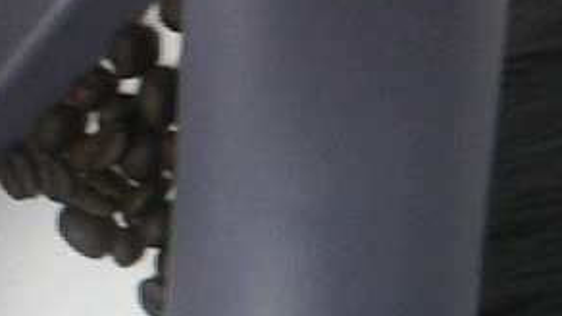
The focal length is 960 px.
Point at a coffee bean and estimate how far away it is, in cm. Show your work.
Location: (89, 232)
Edges: (58, 223), (112, 243)
Size in the image = √((112 - 58)² + (243 - 223)²) = 58 px
Actual size ≈ 1.0 cm
Distance = focal length · actual size / size in the image = 960 · 1.0 / 58 = 16.6 cm
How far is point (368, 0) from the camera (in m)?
0.079
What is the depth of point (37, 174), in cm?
16.8
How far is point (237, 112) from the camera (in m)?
0.082
